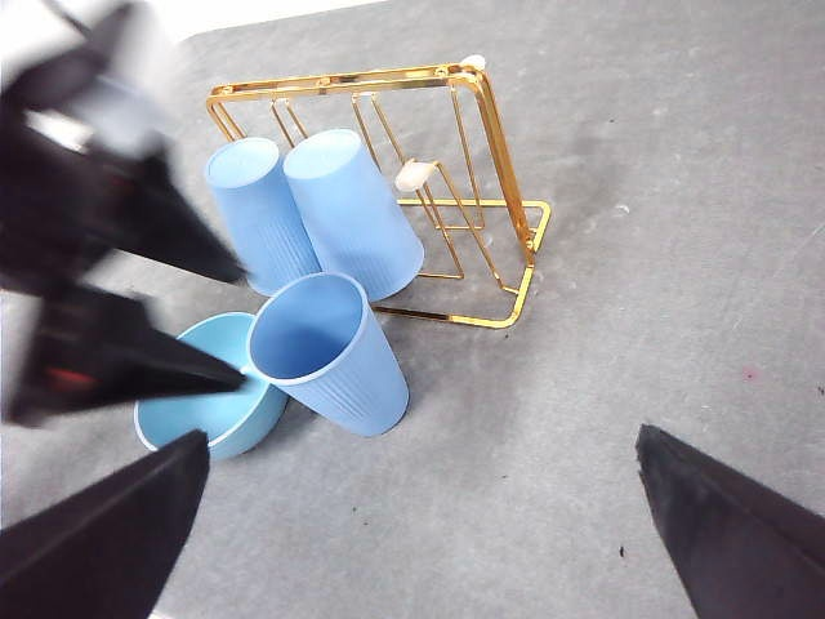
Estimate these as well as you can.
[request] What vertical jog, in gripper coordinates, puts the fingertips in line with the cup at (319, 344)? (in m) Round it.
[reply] 0.10 meters down
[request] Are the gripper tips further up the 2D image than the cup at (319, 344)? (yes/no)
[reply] no
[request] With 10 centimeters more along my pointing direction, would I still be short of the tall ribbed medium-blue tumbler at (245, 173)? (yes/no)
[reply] yes
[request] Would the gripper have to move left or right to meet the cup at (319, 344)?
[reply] left
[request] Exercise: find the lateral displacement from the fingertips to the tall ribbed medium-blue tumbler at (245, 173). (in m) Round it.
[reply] 0.13 meters left
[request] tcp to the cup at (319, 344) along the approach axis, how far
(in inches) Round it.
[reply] approximately 10 inches
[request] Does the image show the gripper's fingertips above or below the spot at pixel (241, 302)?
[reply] below
